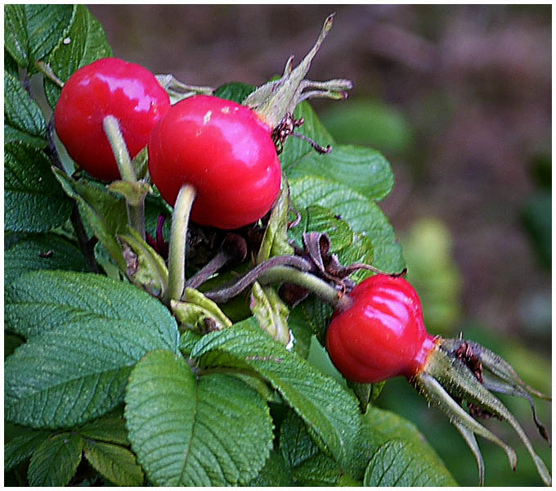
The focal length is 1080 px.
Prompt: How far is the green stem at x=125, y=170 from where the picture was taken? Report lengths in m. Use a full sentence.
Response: The distance from the camera to the green stem at x=125, y=170 is 0.185 m.

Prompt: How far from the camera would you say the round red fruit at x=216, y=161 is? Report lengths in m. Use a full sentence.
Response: The depth of the round red fruit at x=216, y=161 is 0.178 m.

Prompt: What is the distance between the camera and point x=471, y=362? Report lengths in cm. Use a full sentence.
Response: The z-distance from the camera to point x=471, y=362 is 18.9 cm.

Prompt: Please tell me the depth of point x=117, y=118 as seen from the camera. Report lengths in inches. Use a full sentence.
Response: The estimated depth of point x=117, y=118 from the camera is 7.5 in.

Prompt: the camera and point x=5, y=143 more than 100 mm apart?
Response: Yes.

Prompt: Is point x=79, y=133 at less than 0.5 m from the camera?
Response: Yes.

